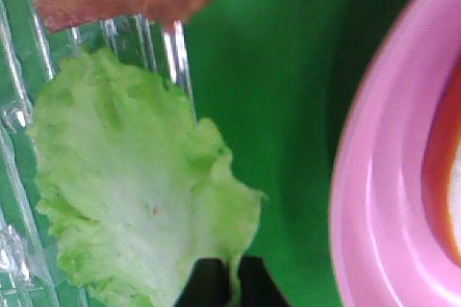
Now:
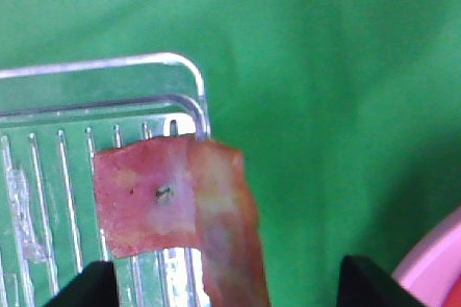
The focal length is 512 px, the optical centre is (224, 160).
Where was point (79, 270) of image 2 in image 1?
[9, 52]
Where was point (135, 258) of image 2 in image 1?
[76, 31]
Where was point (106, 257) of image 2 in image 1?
[40, 33]
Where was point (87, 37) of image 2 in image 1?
out of view
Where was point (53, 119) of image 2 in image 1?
out of view
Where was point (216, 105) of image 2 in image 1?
out of view
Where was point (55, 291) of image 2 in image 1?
out of view
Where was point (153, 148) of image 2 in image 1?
out of view
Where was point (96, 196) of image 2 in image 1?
out of view
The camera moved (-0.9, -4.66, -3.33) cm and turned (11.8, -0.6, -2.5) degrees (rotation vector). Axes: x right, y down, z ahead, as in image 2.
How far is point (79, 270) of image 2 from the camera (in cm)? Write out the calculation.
Match in image 1: (9, 52)
Lens distortion: small
Without the rotation = (9, 52) rotated by (-11.8, 0.6, 2.5) degrees = (23, 150)
Parallax in y = 150 − 270 = -120 px
Pixels from centre = 150 − 160 = -10 px
Depth = (focal length × move down − pixels from centre × move ahead) / parallax = (512 × (-4.66) − (-10) × (-3.33)) / (-120) = (-2385.92 − 33.3) / (-120) = -2419.22 / (-120) = 20.2 cm
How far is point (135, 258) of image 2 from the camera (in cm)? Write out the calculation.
Match in image 1: (76, 31)
Lens distortion: small
Without the rotation = (76, 31) rotated by (-11.8, 0.6, 2.5) degrees = (90, 133)
Parallax in y = 133 − 258 = -125 px
Pixels from centre = 133 − 160 = -27 px
Depth = (focal length × move down − pixels from centre × move ahead) / parallax = (512 × (-4.66) − (-27) × (-3.33)) / (-125) = (-2385.92 − 89.91) / (-125) = -2475.83 / (-125) = 19.8 cm
